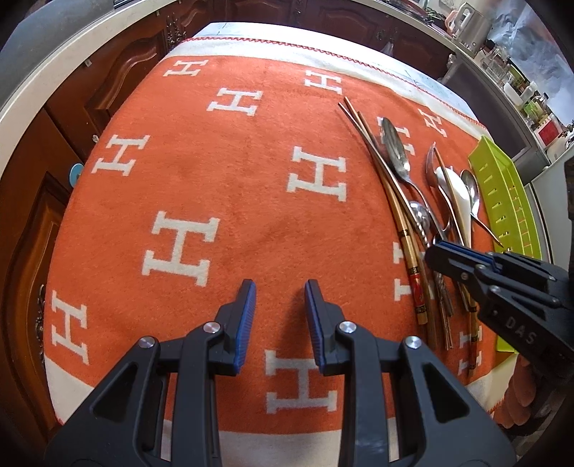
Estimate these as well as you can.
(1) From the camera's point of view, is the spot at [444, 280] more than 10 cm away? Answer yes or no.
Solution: Yes.
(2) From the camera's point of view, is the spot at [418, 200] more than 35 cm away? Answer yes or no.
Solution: No.
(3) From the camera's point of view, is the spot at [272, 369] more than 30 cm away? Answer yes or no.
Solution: No.
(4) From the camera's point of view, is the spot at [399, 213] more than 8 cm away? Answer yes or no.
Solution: Yes.
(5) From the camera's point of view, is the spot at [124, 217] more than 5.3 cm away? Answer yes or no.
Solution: Yes.
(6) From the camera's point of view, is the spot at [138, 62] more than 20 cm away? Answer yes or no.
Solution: Yes.
